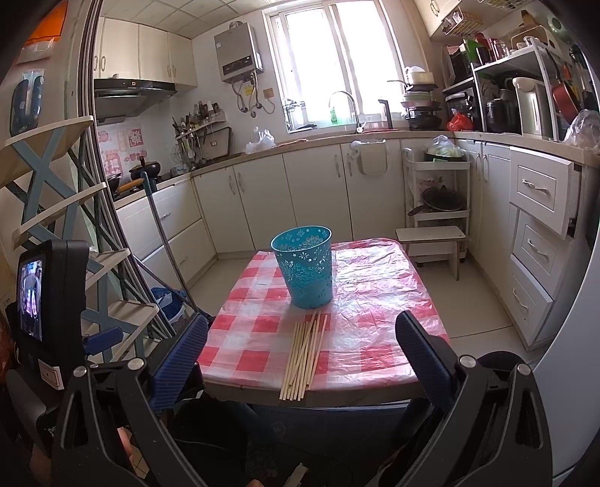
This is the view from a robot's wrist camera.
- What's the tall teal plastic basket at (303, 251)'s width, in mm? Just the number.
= 110
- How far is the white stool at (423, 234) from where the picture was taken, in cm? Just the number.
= 108.5
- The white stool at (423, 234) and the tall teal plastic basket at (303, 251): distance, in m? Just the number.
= 0.907
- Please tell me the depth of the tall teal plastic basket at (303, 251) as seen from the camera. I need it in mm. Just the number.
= 443
